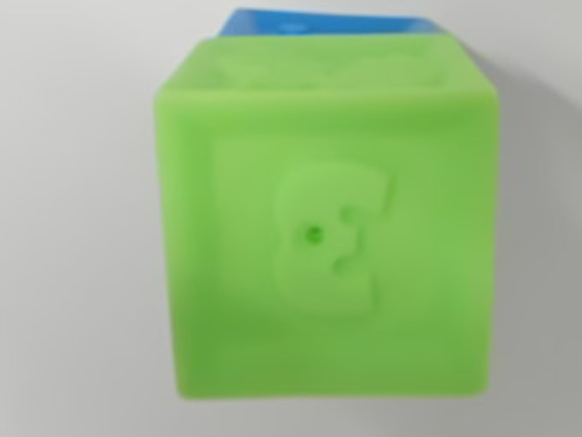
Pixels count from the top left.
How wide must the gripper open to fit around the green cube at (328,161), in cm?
About 5.3 cm.

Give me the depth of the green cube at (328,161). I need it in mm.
136 mm.

